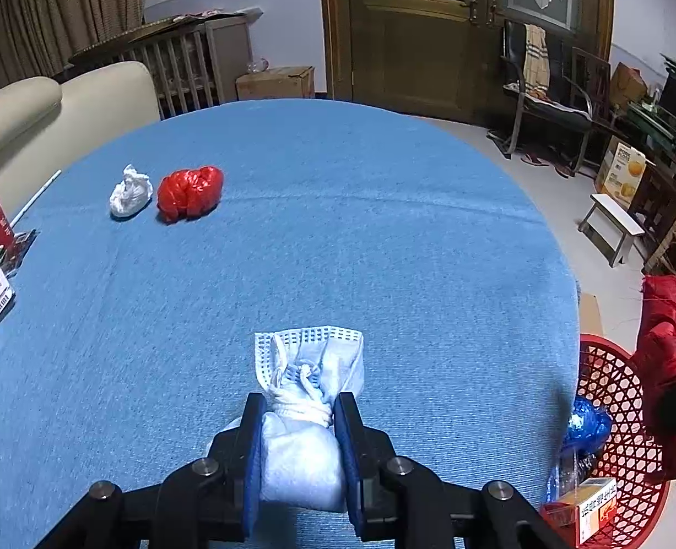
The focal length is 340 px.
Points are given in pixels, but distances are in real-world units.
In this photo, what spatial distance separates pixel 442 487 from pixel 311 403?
0.187 feet

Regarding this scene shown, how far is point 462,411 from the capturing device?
194 millimetres

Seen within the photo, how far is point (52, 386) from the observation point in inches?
7.48

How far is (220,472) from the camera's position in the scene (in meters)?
0.069

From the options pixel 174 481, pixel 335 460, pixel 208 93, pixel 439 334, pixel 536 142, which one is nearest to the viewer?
pixel 174 481

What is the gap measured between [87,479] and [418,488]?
0.214m

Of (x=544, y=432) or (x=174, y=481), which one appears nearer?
(x=174, y=481)

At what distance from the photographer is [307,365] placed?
12.3cm

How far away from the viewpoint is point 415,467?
0.074 meters

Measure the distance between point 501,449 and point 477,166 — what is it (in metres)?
0.389

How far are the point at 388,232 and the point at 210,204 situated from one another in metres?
0.187

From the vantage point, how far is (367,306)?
0.255 metres

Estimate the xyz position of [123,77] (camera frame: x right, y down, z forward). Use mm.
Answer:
(-553, -570, 675)

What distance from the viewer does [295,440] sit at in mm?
92

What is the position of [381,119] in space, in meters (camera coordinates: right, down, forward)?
(0.084, -0.281, 0.564)

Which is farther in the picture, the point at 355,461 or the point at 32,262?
the point at 32,262

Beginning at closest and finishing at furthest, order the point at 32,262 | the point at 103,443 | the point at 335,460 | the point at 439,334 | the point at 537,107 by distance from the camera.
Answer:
the point at 335,460, the point at 103,443, the point at 439,334, the point at 32,262, the point at 537,107

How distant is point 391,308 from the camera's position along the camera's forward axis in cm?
25.4

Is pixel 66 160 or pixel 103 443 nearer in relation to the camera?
pixel 103 443

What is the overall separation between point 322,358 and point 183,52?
2.194 meters

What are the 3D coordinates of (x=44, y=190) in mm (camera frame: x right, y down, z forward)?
(-564, -193, 468)

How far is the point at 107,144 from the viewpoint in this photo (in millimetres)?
586

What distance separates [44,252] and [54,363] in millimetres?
211
